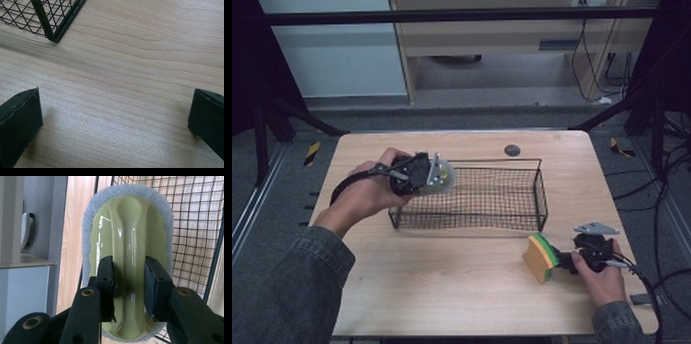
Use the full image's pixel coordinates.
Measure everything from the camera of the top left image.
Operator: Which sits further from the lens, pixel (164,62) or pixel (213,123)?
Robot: pixel (164,62)
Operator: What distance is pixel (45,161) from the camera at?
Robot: 0.083 m
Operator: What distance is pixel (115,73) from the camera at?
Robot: 0.112 m
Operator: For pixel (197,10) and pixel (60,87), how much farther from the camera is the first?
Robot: 0.043 m
